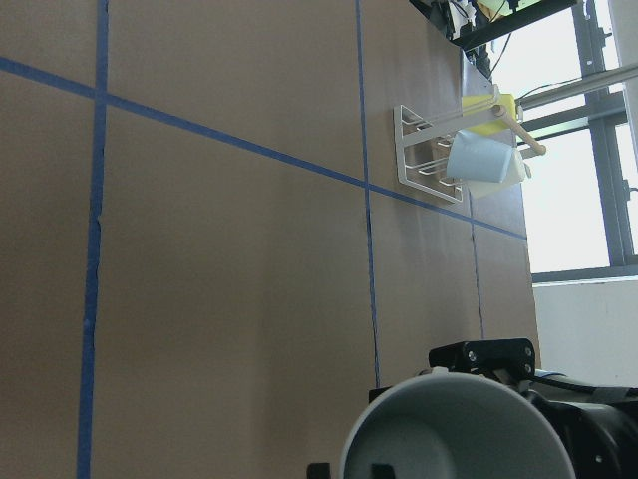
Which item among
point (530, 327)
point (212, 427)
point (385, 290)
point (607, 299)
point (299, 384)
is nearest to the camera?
point (212, 427)

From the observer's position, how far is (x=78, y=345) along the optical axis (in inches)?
13.52

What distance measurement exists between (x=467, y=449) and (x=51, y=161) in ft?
1.111

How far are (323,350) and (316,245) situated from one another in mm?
127

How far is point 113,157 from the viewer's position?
38.4 centimetres

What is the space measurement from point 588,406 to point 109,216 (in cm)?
36.0

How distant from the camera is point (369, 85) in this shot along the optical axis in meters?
0.727

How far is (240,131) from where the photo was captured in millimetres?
501

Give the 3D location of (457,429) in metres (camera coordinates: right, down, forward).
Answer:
(0.067, 0.091, 0.226)

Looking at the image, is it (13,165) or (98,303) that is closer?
(13,165)

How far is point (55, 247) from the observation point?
1.115ft

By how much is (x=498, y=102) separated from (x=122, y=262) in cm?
61.8

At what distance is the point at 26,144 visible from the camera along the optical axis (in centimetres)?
33.4

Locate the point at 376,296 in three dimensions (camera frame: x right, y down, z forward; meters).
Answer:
(0.081, 0.078, 0.664)

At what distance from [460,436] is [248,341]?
281mm

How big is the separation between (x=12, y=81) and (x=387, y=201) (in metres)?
0.513

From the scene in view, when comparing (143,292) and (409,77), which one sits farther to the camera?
(409,77)

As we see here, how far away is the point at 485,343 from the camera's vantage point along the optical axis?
31.9cm

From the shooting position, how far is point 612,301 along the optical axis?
6.997ft

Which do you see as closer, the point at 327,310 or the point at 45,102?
the point at 45,102

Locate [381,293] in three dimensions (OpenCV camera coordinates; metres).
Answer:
(0.090, 0.075, 0.674)

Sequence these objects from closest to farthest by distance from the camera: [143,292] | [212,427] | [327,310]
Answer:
[143,292] < [212,427] < [327,310]

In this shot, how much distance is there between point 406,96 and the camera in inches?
32.38
